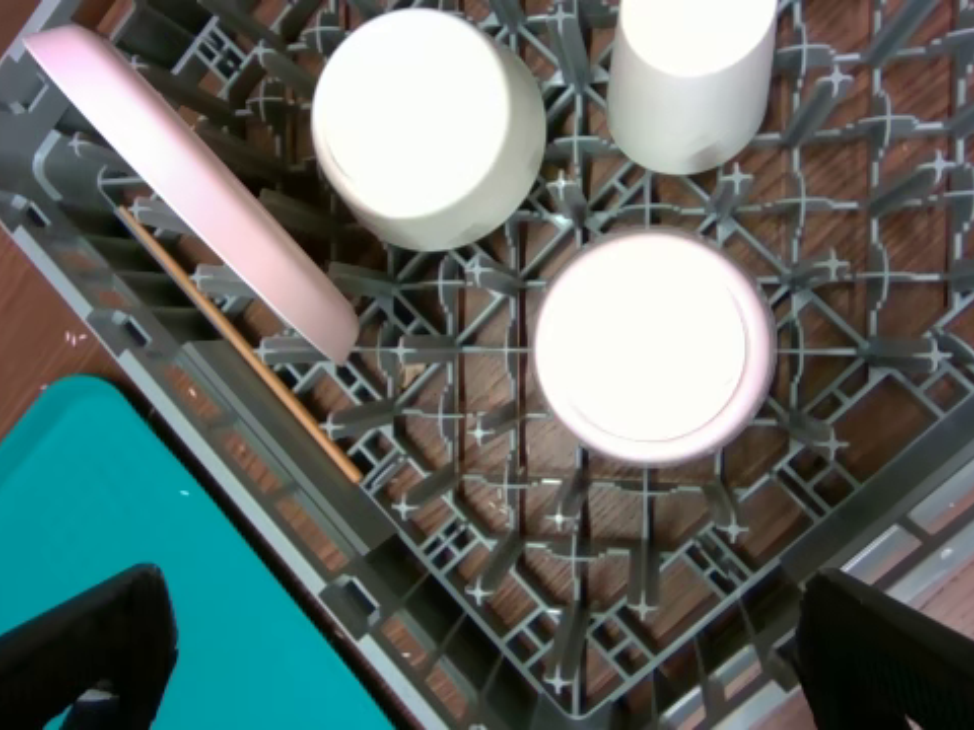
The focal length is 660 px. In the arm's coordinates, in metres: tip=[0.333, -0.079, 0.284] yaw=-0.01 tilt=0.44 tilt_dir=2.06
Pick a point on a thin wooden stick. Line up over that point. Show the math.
Thin wooden stick: pixel (145, 236)
Where the gripper would land: (584, 423)
Error right in the image: about -0.290 m
Error up in the image: about 0.101 m
Image right, in the arm's axes = (cos(yaw), sin(yaw)) = (cos(-0.01), sin(-0.01)) = (1.000, -0.010)
Image up, in the arm's axes = (-sin(yaw), cos(yaw)) = (0.010, 1.000)
Move = error right * image right + error up * image up = -0.290 * (1.000, -0.010) + 0.101 * (0.010, 1.000) = (-0.289, 0.104) m
New position = tip + move = (0.333, -0.079) + (-0.289, 0.104) = (0.044, 0.025) m
Distance to move = sqrt((-0.289)^2 + 0.104^2) = 0.307 m
Lined up already (within 0.02 m)? 0.307 >= 0.02, so no
